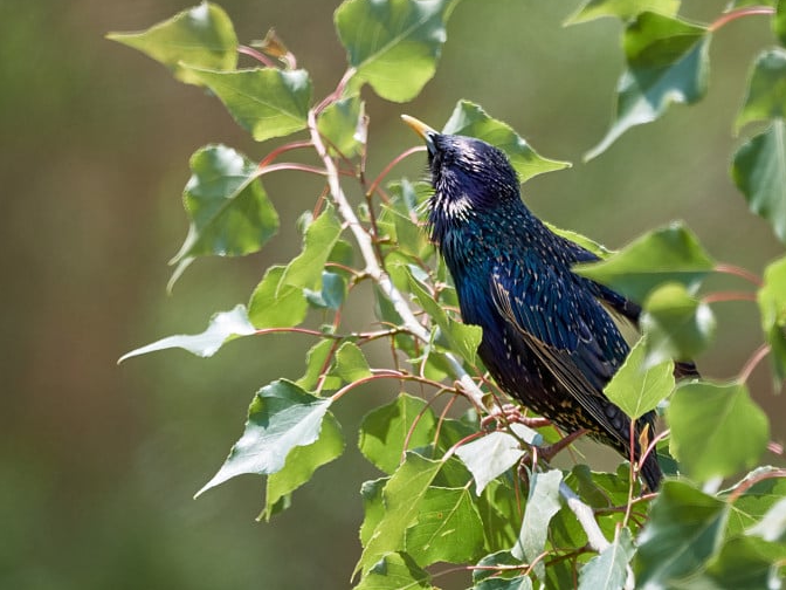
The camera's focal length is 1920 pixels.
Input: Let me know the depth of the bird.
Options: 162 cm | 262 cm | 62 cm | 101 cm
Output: 101 cm
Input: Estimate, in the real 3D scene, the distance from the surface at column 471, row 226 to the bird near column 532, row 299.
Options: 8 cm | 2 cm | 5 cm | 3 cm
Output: 5 cm
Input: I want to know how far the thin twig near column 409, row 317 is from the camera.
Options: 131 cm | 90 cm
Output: 90 cm
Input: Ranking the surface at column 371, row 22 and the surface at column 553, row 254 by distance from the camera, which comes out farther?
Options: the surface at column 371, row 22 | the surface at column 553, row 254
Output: the surface at column 553, row 254
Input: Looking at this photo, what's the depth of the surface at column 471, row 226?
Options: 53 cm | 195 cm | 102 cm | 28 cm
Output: 102 cm
